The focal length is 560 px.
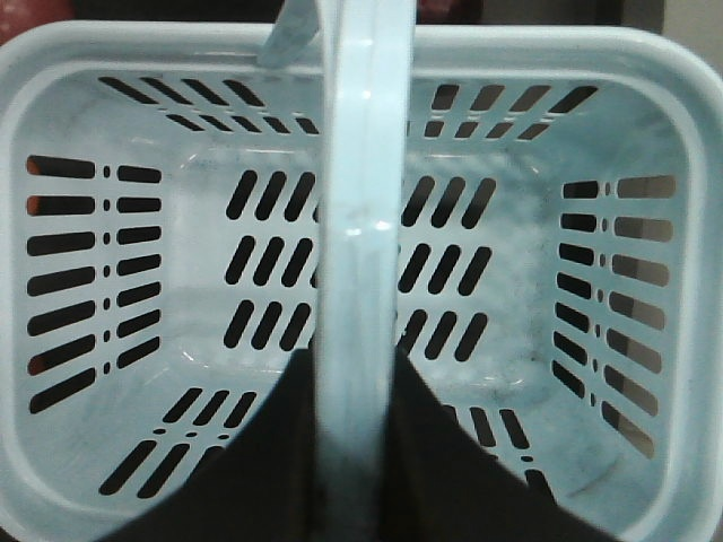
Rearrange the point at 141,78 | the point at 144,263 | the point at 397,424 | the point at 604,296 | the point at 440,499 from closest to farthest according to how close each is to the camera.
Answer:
1. the point at 440,499
2. the point at 397,424
3. the point at 141,78
4. the point at 604,296
5. the point at 144,263

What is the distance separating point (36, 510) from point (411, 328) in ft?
0.663

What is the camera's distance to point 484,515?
6.2 centimetres

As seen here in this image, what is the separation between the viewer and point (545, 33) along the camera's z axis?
0.185 meters

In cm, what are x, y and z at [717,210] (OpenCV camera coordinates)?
(12.3, -1.2, 18.6)

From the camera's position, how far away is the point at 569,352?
298 mm

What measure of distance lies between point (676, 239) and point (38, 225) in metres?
0.248

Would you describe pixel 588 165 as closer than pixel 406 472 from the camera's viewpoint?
No

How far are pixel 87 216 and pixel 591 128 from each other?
0.232m

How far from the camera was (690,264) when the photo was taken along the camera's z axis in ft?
0.629

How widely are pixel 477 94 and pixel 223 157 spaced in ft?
0.555

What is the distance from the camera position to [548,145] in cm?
28.5

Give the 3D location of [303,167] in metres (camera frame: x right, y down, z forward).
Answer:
(-0.026, -0.048, 0.334)

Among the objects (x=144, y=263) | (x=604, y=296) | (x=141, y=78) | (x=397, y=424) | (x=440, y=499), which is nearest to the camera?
(x=440, y=499)

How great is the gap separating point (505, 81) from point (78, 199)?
0.195 metres

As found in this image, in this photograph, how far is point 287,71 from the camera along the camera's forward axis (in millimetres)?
212

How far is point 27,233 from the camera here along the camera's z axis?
0.229 m

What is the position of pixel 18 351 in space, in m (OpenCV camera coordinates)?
(-0.131, 0.041, 0.225)

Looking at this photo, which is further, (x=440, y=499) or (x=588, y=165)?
(x=588, y=165)

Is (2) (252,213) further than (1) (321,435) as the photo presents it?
Yes

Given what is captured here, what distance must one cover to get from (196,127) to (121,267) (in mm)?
86

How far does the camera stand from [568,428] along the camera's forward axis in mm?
263

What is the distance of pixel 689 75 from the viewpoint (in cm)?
18.2
